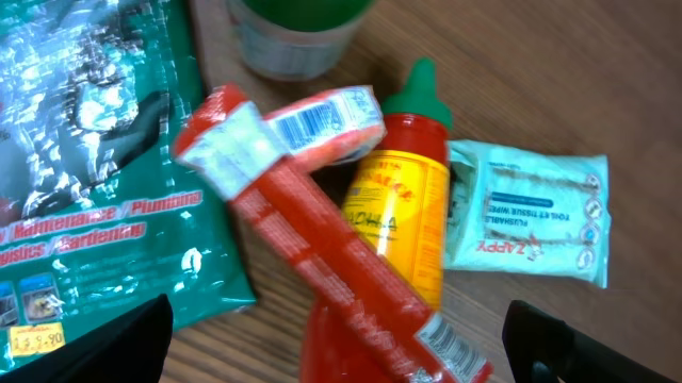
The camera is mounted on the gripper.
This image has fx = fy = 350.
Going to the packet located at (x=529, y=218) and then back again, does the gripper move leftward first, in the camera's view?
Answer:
no
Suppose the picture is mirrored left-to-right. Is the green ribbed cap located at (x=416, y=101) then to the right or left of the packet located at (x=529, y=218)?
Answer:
right
